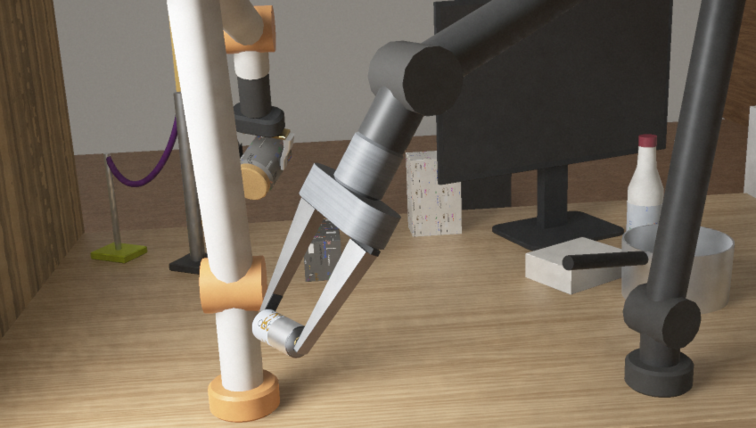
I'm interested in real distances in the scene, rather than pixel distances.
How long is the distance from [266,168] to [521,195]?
3.177 m

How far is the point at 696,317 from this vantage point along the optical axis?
1147 mm

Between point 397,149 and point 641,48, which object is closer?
point 397,149

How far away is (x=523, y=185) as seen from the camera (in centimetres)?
472.1

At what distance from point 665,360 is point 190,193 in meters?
0.890

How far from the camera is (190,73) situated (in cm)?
95.1

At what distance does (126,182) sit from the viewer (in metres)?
1.725

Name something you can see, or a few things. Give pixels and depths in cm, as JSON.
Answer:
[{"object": "battery", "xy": [277, 331], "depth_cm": 90.2}]

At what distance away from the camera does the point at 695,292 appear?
1.392m

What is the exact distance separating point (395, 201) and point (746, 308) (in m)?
3.149

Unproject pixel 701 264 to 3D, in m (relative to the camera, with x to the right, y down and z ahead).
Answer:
(0.485, 0.076, 1.379)

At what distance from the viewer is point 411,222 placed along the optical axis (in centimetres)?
183.9

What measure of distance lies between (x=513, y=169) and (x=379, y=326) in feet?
1.602

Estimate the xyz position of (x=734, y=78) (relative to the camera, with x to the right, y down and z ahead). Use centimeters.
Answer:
(233.0, -88.4, 600.6)

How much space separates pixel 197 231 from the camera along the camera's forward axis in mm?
1680

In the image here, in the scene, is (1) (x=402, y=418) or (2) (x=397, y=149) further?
(1) (x=402, y=418)

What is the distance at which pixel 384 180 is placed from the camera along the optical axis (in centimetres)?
87.6

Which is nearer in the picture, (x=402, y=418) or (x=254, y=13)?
(x=402, y=418)
